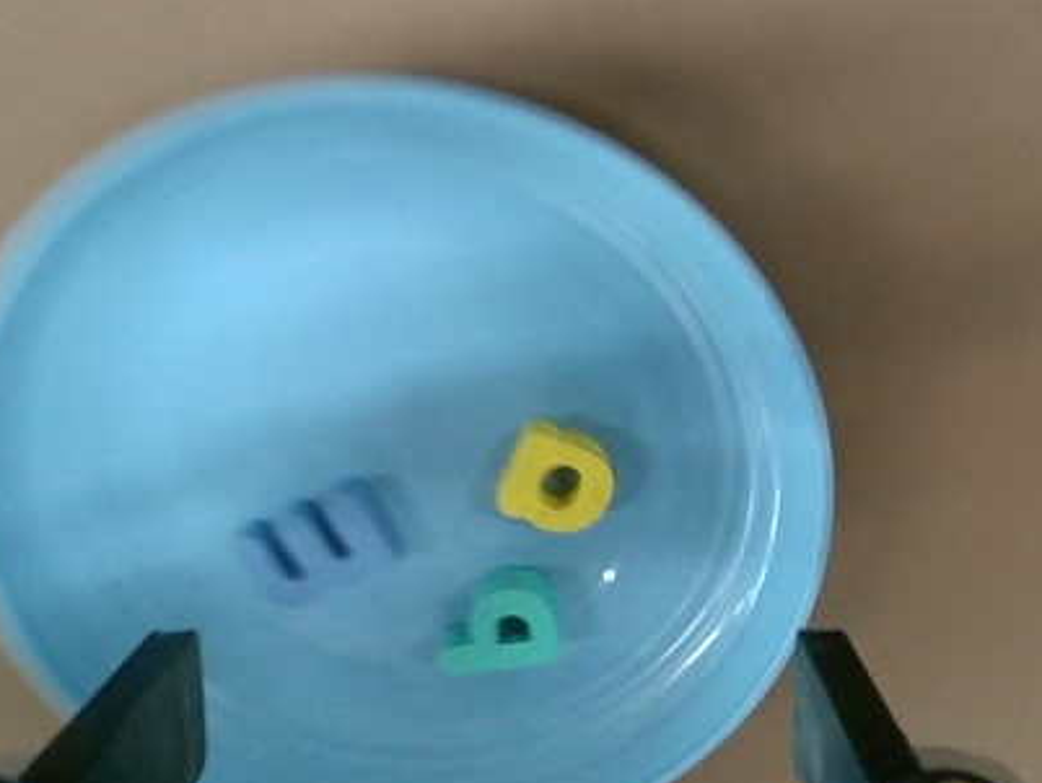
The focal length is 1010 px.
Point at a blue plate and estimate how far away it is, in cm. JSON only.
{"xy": [40, 315], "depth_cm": 21.8}
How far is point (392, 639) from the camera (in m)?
0.257
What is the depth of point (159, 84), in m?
0.220
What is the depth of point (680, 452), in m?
0.239
